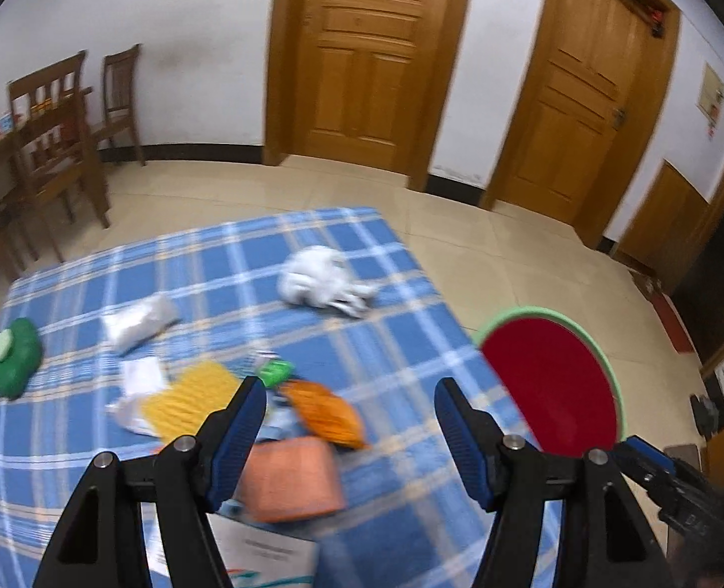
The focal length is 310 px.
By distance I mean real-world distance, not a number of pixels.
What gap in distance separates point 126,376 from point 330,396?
6.34 inches

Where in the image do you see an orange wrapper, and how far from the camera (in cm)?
(328,413), 18.5 cm

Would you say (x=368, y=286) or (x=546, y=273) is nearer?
(x=368, y=286)

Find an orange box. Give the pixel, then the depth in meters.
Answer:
[291, 477], 0.138 meters

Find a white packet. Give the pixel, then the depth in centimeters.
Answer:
[138, 324], 21.0 centimeters

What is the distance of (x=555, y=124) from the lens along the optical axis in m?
1.43

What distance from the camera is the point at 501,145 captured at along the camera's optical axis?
4.722ft

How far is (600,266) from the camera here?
160.5 cm

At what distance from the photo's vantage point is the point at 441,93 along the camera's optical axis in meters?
1.30

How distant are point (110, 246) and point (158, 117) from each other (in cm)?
106.1

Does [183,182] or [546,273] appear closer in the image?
[546,273]

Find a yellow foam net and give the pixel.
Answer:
[192, 405]

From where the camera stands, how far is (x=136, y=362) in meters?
0.19

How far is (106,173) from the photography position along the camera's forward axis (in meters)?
1.56

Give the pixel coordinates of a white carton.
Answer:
(261,565)

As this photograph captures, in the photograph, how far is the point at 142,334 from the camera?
21.5cm

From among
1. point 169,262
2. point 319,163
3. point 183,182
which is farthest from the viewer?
point 319,163

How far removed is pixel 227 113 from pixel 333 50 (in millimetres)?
733

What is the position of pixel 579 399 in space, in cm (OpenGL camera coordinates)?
(31.8, -15.0, -34.6)

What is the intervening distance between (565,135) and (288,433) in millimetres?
2170

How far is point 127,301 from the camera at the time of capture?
0.25m

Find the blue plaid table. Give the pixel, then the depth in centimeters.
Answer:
(406, 332), 27.3 centimeters

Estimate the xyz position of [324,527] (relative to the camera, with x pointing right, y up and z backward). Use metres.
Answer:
(-0.023, -0.147, -0.153)
